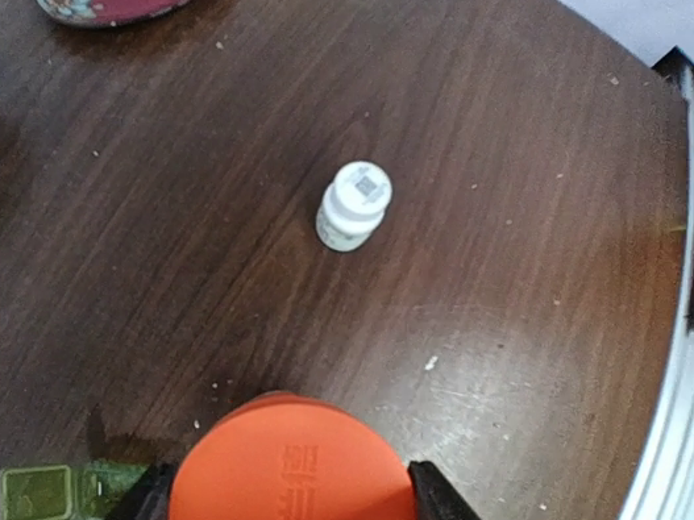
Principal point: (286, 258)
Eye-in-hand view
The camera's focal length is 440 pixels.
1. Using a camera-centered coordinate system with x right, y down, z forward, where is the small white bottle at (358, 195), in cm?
3.1, -2.7, 18.9
